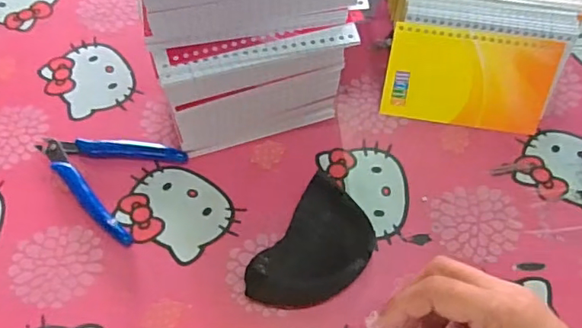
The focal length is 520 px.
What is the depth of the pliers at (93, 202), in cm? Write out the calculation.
Edge pixels: (48, 159), (188, 159)
Physical size across the line of sight ≈ 11.4 cm
Size in pixels = 188 - 48 = 140 px
Depth = focal length * physical size / size in pixels = 520 * 11.4 / 140 = 42.3 cm
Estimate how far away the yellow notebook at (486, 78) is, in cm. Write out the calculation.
Edge pixels: (387, 64), (552, 88)
Physical size across the line of sight ≈ 13.6 cm
Size in pixels = sqrt((552 - 387)^2 + (88 - 64)^2) = 167 px
Depth = focal length * physical size / size in pixels = 520 * 13.6 / 167 = 42.3 cm
